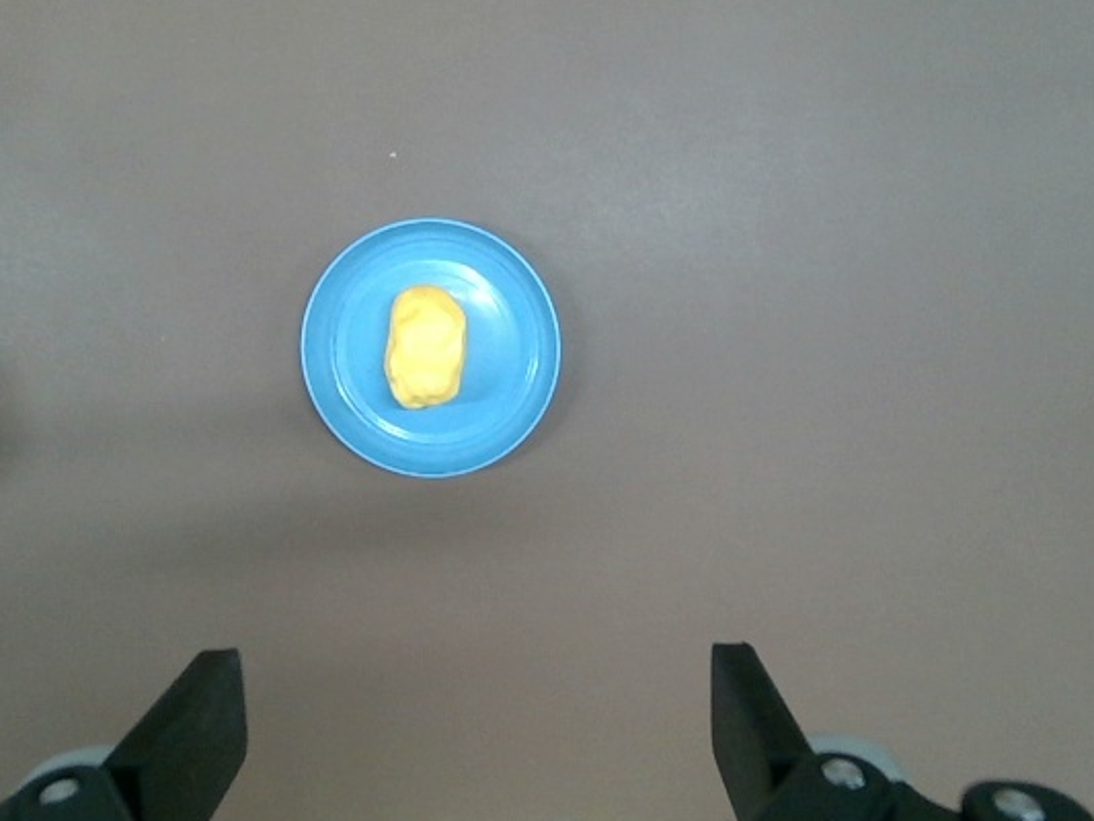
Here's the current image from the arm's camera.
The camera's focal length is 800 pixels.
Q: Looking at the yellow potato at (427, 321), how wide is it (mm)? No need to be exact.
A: 55 mm
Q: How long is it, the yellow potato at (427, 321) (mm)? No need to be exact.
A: 87 mm
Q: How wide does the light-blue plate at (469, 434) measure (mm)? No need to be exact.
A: 195 mm
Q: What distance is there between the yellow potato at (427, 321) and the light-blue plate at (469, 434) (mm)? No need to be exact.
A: 101 mm
